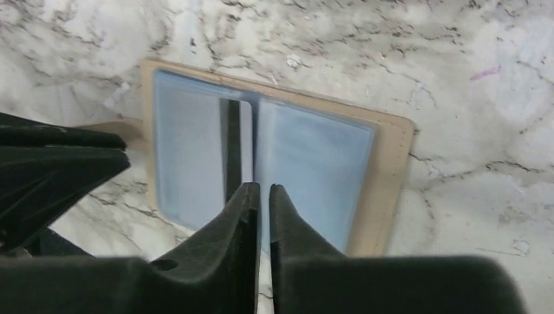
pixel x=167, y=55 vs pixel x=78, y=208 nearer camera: pixel x=167, y=55
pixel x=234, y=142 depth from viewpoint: 213 millimetres
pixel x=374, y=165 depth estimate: 182 millimetres
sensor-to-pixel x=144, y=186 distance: 271 millimetres
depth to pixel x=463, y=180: 165 millimetres
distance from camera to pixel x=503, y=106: 148 millimetres
